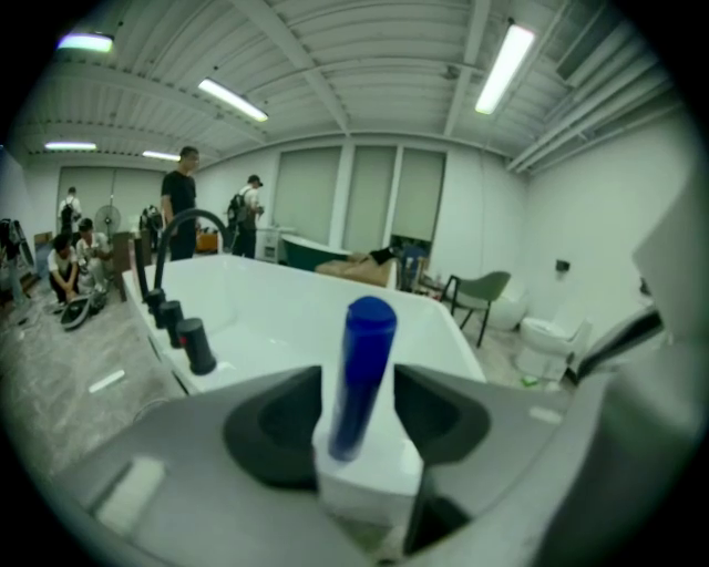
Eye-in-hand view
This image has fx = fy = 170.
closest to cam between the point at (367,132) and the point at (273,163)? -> The point at (367,132)
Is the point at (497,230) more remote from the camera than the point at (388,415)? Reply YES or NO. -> YES
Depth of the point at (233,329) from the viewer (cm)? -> 95cm
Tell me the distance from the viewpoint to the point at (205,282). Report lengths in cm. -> 84cm
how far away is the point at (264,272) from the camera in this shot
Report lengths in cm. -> 92cm
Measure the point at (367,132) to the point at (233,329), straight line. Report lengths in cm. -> 343cm
